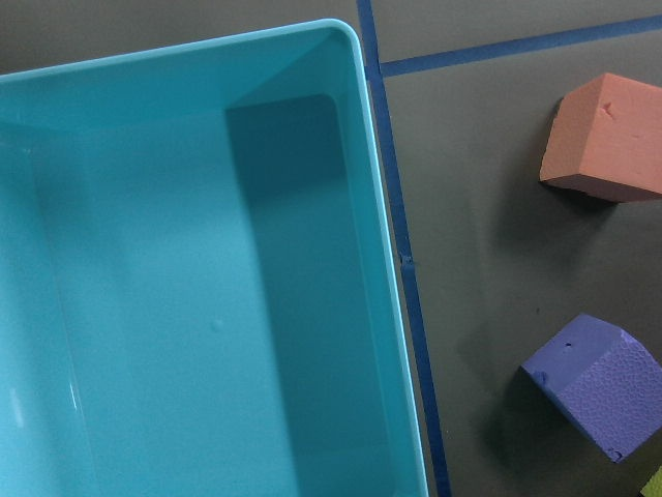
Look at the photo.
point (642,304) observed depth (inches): 14
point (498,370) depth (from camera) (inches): 14
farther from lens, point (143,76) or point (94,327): point (94,327)
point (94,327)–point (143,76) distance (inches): 7
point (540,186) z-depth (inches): 14
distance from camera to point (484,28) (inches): 13
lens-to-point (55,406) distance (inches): 13
